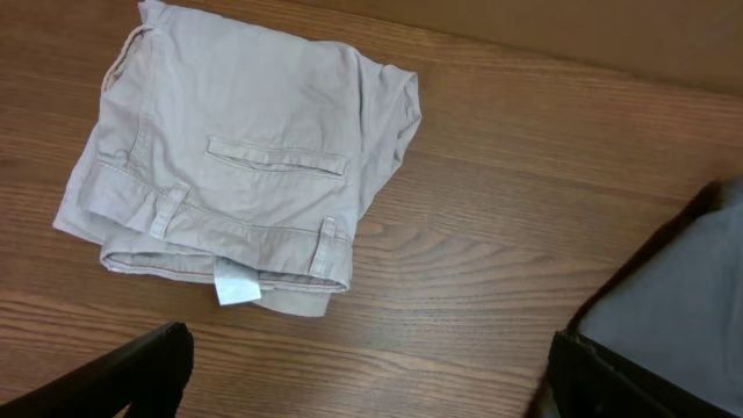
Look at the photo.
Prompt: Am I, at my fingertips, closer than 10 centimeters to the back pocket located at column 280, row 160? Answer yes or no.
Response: No

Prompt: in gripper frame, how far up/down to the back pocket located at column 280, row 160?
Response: 4.1 centimeters down

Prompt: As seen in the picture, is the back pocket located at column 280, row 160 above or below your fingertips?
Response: Above

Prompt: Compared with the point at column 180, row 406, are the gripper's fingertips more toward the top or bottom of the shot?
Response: Top

